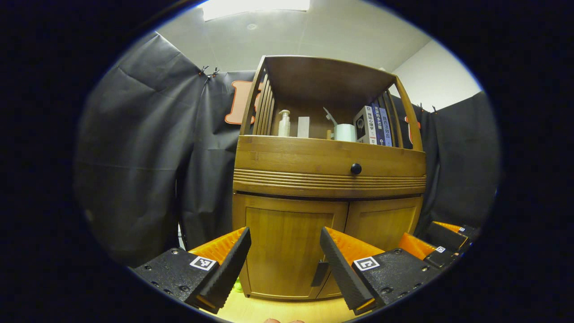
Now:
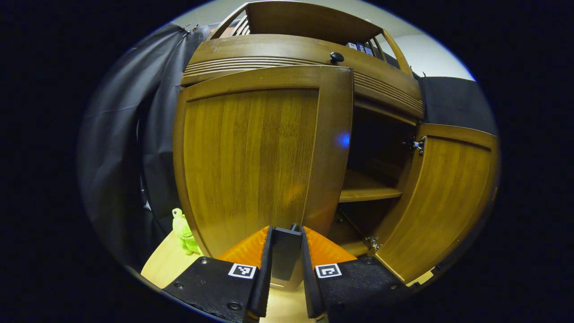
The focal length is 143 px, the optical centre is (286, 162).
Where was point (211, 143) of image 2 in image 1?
[293, 232]
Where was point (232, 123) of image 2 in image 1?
[304, 225]
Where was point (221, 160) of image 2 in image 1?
[297, 238]
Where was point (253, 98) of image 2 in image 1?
[313, 216]
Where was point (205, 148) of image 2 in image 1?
[289, 234]
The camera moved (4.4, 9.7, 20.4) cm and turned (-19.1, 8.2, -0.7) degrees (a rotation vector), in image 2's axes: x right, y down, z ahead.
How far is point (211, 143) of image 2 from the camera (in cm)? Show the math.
In image 1: (293, 232)
Lens distortion: too large to triangulate
Estimated depth ≈ 13.1 cm
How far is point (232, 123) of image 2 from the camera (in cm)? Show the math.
In image 1: (304, 225)
Lens distortion: too large to triangulate
Estimated depth ≈ 12.6 cm
